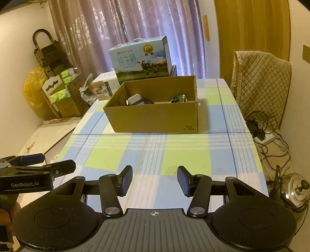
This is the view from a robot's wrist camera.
Seen from the camera, the checked tablecloth at <174, 151> lies at a depth of 467 millimetres.
The point at <75, 112> is more remote from the camera than the power strip at <267, 138> by 604 millimetres.
The vector from the point at <139, 11> to the open cardboard box at <155, 118> has a length of 1410 millimetres.
Of the open cardboard box at <155, 118> and the quilted cover at <263, 77>, the shallower in depth is the open cardboard box.
Of the blue milk carton case at <141, 58> and the point at <139, 11>, the one in front from the camera's view is the blue milk carton case at <141, 58>.
The point at <129, 161> is at a depth of 474 millimetres.
